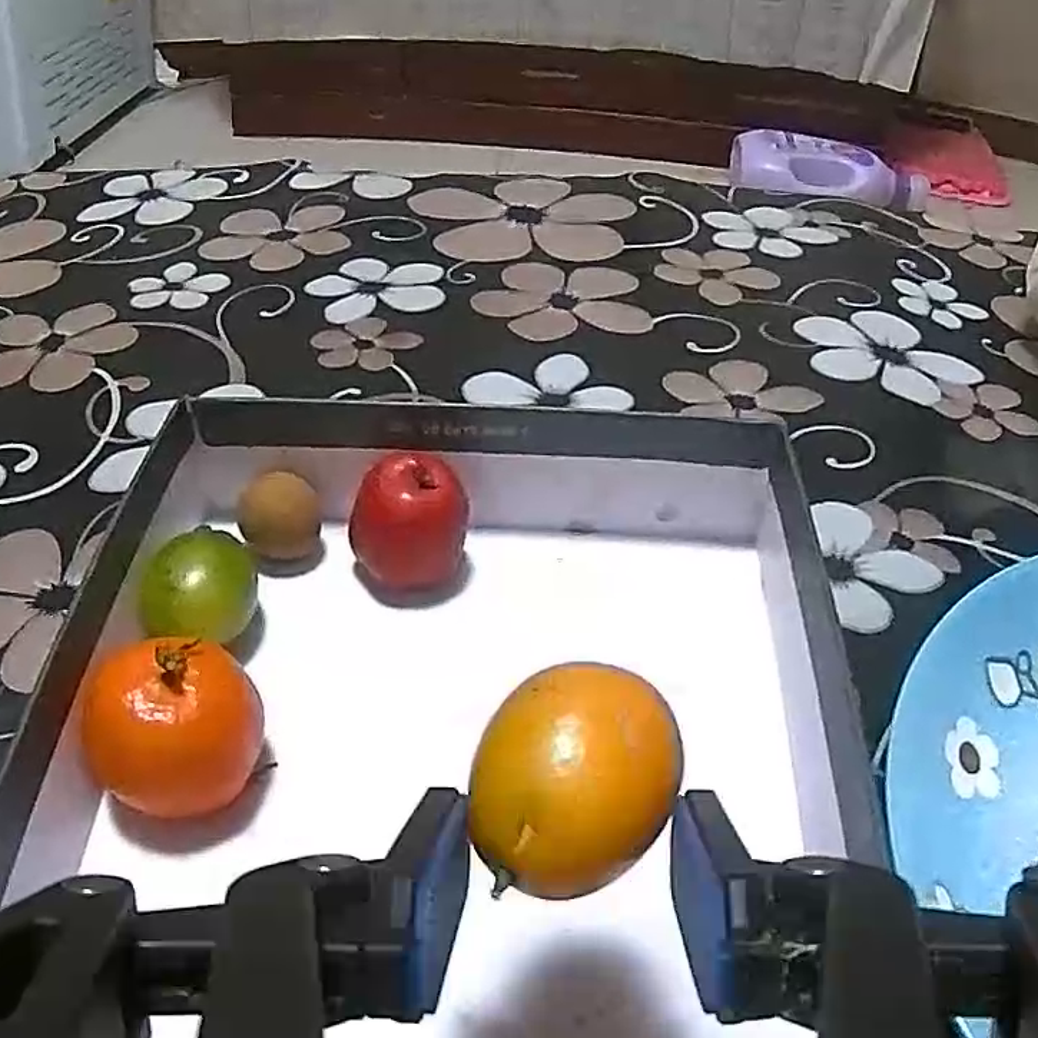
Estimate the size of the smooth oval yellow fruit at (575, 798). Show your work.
Physical span ≈ 3.4 cm
Edges: (575, 663), (575, 895)
Span in the image = 895 − 663 = 232 px
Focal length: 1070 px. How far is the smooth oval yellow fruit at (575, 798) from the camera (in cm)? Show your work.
Depth = focal length × physical span / span in the image = 1070 × 3.4 / 232 = 15.7 cm
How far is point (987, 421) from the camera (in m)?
0.39
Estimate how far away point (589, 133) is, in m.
1.71
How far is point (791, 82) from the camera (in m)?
1.61
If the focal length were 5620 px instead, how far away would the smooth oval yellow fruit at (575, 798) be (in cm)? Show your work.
Depth = focal length × physical span / span in the image = 5620 × 3.4 / 232 = 82.4 cm
